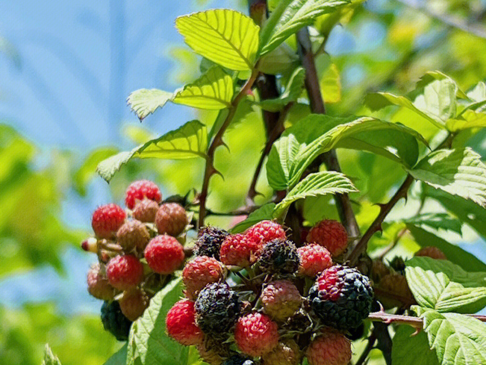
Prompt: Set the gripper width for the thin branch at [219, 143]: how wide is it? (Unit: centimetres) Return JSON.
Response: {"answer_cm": 0.2}

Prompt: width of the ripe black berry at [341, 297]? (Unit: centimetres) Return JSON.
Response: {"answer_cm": 1.5}

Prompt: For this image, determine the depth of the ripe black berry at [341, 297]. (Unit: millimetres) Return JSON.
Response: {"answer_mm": 288}

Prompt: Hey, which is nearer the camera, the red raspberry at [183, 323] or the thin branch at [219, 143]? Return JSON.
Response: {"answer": "red raspberry"}

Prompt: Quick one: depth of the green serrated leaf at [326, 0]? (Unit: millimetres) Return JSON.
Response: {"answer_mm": 317}

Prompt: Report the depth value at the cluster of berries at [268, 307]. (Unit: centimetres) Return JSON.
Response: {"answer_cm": 29.1}

